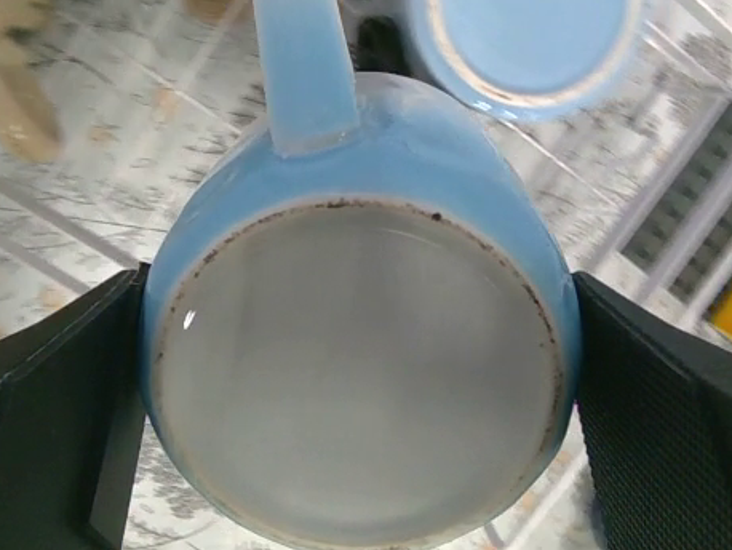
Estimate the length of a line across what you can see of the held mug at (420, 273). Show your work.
Physical size ≈ 6.8 cm
Endpoints: (187, 203), (579, 321)
Size in the image = √((579 − 187)² + (321 − 203)²) = 409 px
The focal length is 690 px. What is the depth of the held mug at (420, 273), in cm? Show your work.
Distance = focal length × physical size ÷ size in the image = 690 × 6.8 ÷ 409 = 11.5 cm
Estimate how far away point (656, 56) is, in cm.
42.8
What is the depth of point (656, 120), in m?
0.435
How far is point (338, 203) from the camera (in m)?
0.103
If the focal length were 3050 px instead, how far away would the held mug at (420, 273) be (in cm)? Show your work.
Distance = focal length × physical size ÷ size in the image = 3050 × 6.8 ÷ 409 = 50.7 cm
